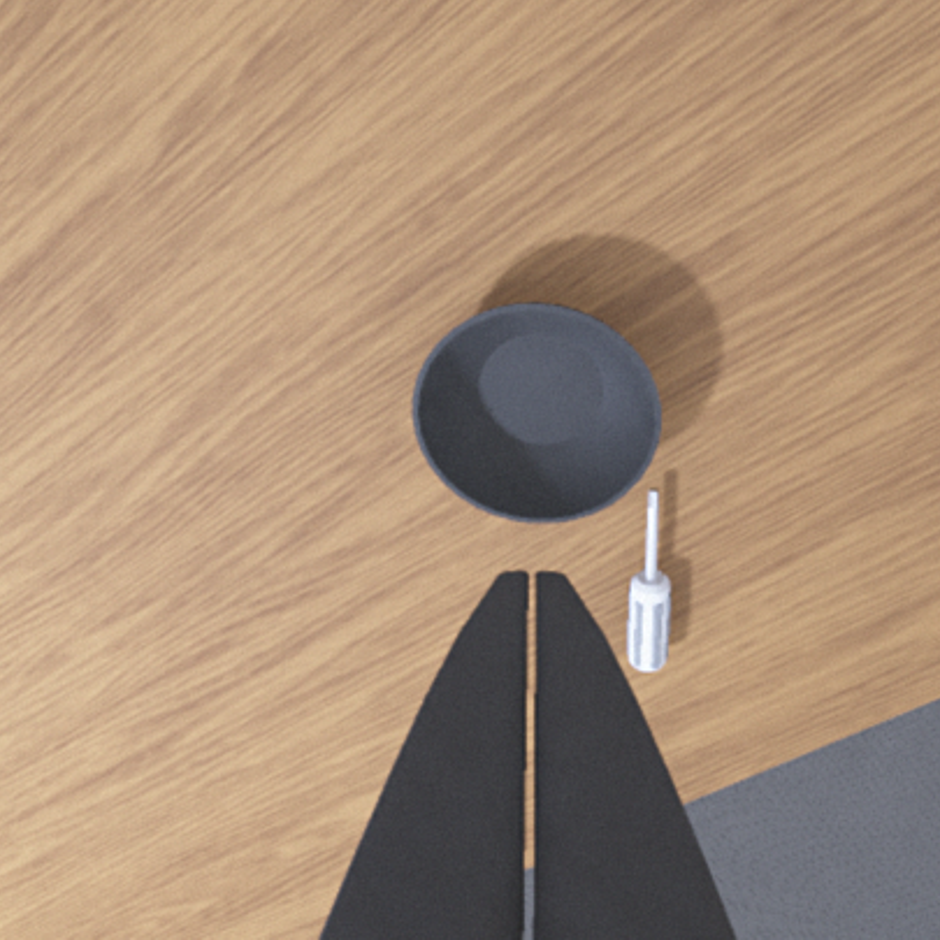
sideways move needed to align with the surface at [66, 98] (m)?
left by 0.213 m

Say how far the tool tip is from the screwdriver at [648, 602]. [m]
~0.346 m

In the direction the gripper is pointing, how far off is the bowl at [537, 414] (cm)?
~27.9 cm

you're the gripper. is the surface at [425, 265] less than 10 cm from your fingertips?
no

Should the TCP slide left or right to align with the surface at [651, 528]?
right

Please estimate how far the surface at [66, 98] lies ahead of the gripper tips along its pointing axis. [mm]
~301 mm

